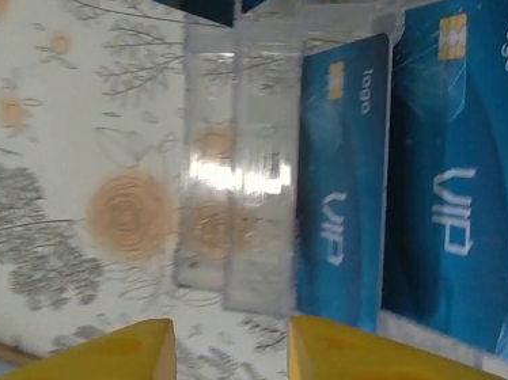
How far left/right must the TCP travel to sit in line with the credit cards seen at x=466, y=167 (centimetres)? right 5.8 centimetres
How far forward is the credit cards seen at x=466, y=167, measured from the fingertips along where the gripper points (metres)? 0.044 metres
